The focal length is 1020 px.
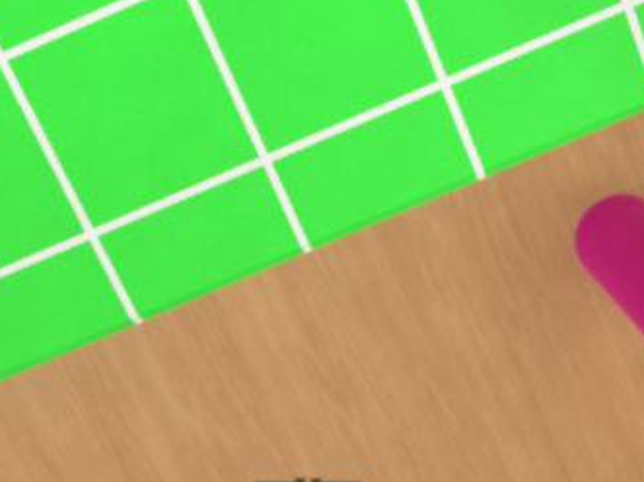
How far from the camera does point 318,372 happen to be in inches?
40.50

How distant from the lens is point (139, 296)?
0.615 feet

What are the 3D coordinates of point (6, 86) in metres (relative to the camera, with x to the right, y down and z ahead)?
(-0.054, -0.027, 0.177)

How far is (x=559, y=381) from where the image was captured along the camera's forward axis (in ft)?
3.398

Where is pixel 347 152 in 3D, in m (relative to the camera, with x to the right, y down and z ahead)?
(0.005, -0.016, 0.181)

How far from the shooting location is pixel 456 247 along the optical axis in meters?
0.995

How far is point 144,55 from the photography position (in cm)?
17.5

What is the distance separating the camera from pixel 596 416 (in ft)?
3.435

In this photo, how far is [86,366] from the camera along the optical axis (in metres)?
1.023

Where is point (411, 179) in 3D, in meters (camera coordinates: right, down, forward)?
(0.016, -0.011, 0.182)

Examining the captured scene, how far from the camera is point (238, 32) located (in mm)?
175

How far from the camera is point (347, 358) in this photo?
1.025 metres
